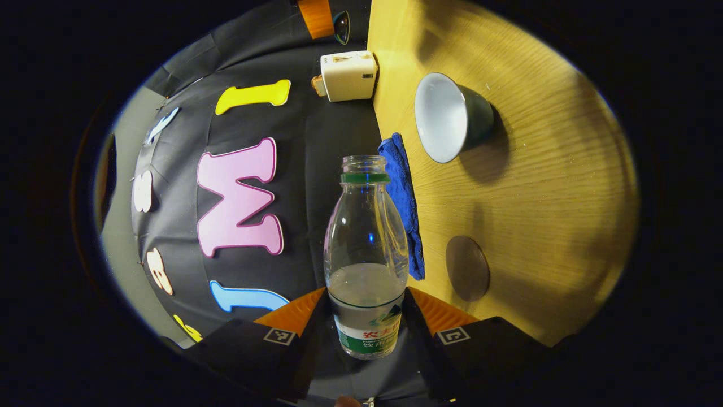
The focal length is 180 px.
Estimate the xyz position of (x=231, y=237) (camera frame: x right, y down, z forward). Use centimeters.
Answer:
(-37.5, 9.7, 40.4)

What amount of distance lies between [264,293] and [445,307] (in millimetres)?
505

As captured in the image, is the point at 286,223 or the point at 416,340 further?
the point at 286,223

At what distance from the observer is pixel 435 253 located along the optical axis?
10.00 inches

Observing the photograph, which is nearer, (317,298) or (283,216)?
(317,298)

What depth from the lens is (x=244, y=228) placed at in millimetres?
414

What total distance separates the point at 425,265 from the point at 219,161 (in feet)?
2.07

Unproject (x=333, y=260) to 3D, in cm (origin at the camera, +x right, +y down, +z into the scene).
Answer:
(-1.9, 3.5, 10.1)

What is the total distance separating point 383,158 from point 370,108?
0.55 metres

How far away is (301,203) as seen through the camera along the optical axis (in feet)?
1.51

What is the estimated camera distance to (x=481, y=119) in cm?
7.6

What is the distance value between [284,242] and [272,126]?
1.284ft

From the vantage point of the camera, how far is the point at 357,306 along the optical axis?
0.310 feet

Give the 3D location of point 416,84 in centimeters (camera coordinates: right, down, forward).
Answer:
(7.5, -20.9, 20.8)

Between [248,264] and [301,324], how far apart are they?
457 mm

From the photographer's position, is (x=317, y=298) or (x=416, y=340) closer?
(x=416, y=340)

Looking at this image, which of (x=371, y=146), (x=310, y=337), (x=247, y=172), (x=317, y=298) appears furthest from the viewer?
(x=371, y=146)

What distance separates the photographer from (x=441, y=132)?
4.18 inches

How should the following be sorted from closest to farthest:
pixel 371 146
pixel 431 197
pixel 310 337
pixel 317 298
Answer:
pixel 310 337, pixel 317 298, pixel 431 197, pixel 371 146

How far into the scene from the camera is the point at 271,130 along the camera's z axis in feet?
1.50

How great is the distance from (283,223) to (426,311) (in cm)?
43.5

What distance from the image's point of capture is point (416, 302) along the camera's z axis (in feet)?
0.34

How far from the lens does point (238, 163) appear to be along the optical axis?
42.3 cm
